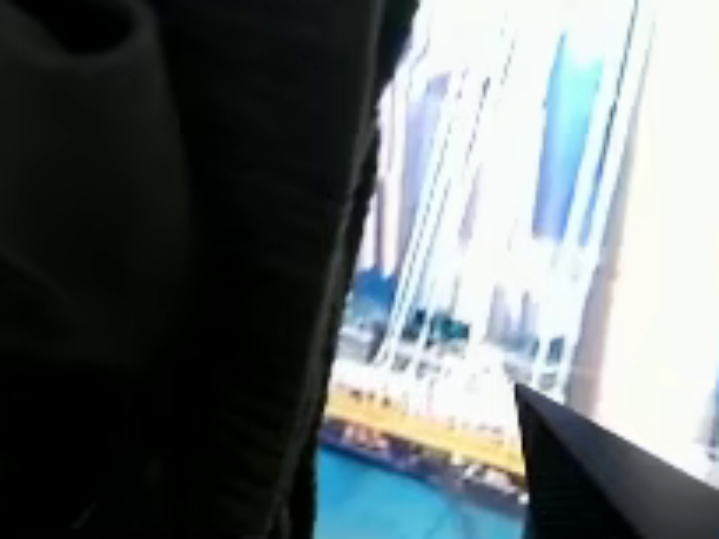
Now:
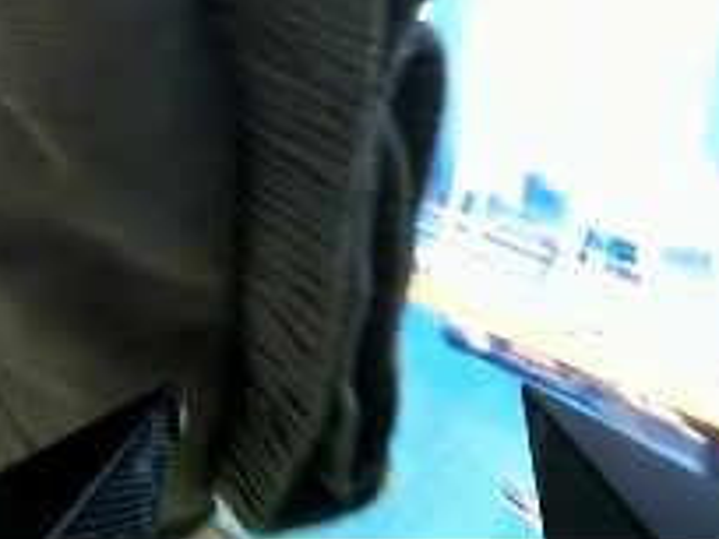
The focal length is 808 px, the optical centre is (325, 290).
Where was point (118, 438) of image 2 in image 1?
on the gripper
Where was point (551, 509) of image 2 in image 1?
on the gripper
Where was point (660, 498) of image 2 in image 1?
on the gripper
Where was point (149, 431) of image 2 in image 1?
on the gripper
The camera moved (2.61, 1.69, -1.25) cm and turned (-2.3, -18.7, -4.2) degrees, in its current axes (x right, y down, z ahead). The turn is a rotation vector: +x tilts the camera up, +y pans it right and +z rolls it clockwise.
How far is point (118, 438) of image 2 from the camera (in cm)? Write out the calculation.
In image 1: it moves with the camera, so can't triangulate
Estimated depth ≈ 14.8 cm
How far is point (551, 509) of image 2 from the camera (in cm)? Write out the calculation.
In image 1: it moves with the camera, so can't triangulate
Estimated depth ≈ 17.1 cm
